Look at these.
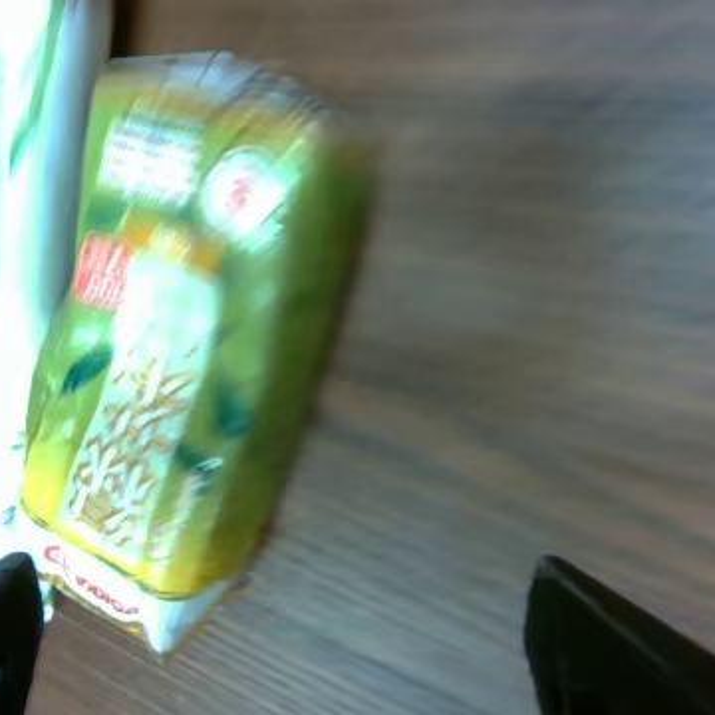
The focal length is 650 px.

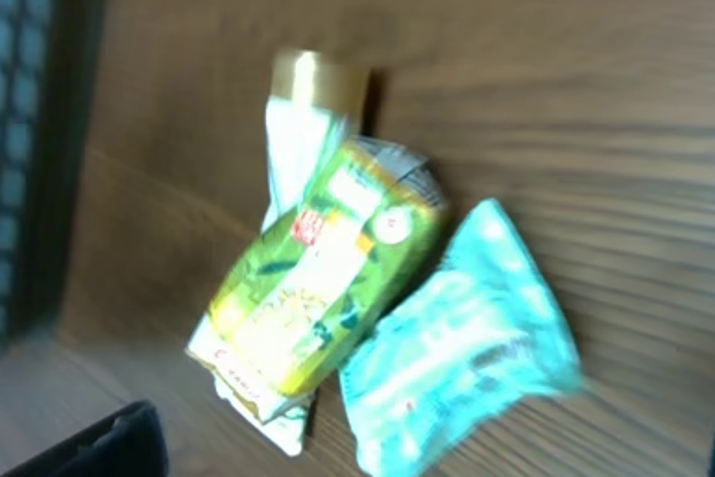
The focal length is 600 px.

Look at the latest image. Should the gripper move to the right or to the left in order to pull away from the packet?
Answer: left
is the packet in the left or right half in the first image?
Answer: left
